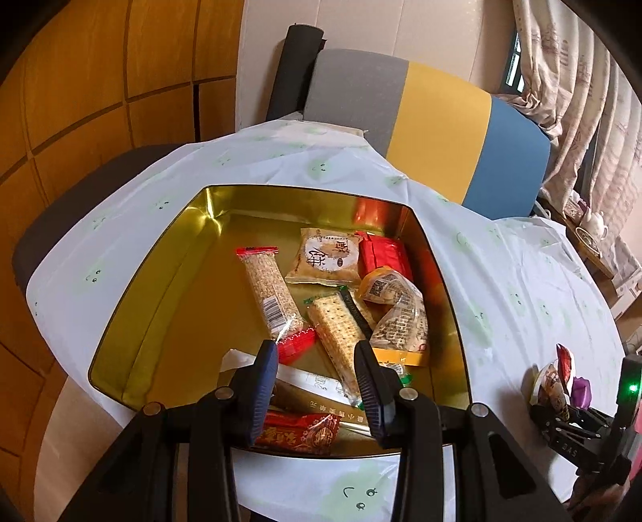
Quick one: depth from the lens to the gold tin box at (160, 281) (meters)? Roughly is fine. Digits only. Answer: 0.22
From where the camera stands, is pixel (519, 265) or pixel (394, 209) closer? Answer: pixel (394, 209)
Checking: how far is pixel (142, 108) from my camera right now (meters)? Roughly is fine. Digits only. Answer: 0.56
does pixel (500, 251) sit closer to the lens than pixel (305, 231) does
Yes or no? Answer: no
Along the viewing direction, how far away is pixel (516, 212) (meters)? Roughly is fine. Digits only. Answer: 0.81
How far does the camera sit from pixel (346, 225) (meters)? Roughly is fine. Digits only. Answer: 0.33
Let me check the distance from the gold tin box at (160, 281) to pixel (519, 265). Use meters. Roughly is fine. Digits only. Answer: 0.57
